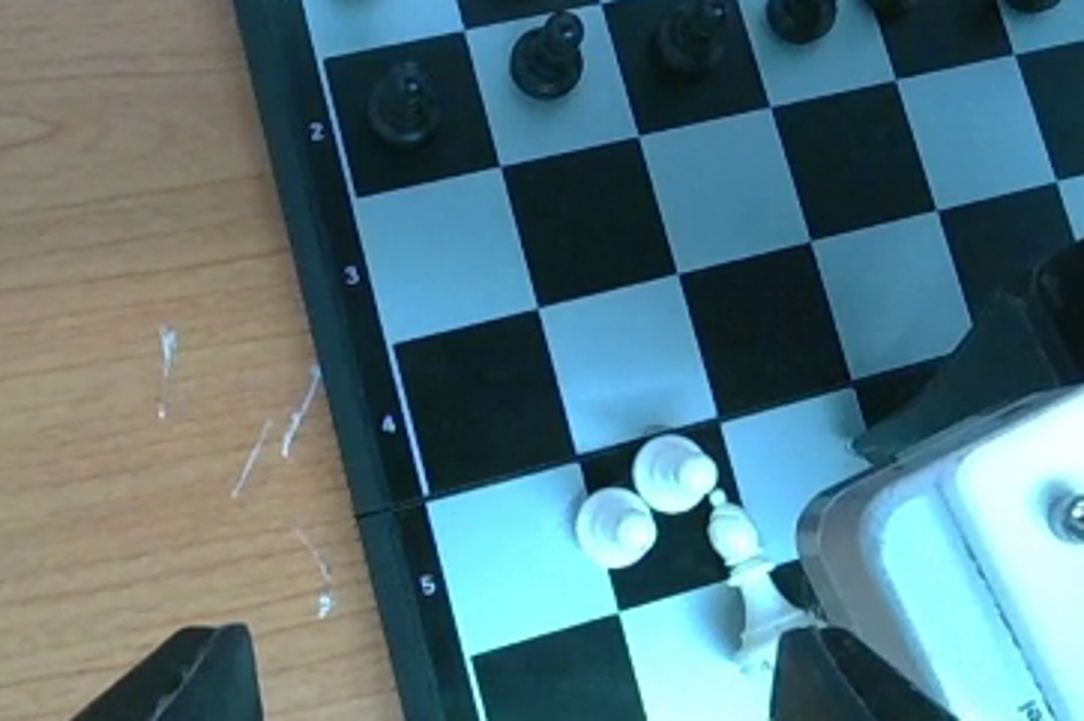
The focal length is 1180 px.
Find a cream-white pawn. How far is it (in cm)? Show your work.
Location: (678, 474)
Edge pixels: (643, 445), (698, 500)
Size in the image = √((698 − 643)² + (500 − 445)²) = 78 px
Real size ≈ 1.6 cm
Depth = focal length × real size / size in the image = 1180 × 1.6 / 78 = 24.2 cm
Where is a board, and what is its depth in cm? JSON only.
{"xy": [744, 255], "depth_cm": 25.7}
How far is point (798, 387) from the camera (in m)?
0.253
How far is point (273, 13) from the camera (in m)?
0.252
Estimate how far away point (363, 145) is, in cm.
24.9
